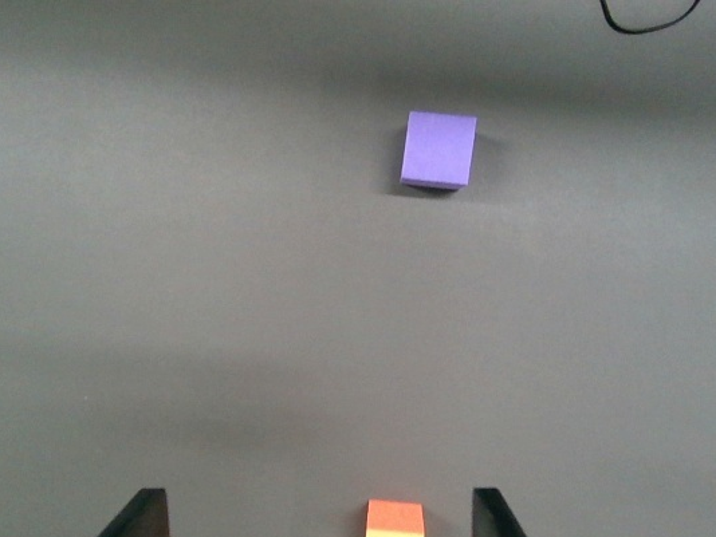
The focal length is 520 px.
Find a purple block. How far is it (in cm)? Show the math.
Pixel: (440, 139)
Opposite edges: (433, 186), (442, 114)
Span in the image = sqrt((442 - 433)^2 + (186 - 114)^2) = 73 px
Real span: about 6.4 cm
Depth = focal length * real span / span in the image = 520 * 6.4 / 73 = 45.6 cm
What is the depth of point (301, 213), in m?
0.549
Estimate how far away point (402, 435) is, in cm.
58.0
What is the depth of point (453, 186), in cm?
50.8
